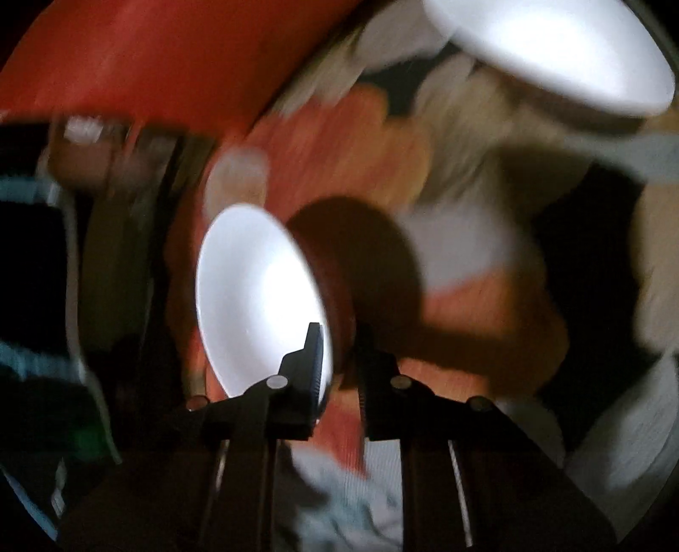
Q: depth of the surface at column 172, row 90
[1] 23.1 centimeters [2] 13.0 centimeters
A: [2] 13.0 centimeters
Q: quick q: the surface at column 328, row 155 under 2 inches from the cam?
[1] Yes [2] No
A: [2] No
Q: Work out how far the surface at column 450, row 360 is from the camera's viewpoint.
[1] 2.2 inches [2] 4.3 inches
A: [2] 4.3 inches
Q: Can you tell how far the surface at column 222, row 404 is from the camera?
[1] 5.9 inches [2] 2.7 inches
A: [2] 2.7 inches
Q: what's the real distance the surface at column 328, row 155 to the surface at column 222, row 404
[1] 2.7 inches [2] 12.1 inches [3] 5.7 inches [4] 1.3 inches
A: [3] 5.7 inches
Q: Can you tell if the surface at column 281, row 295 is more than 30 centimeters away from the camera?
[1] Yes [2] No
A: [2] No
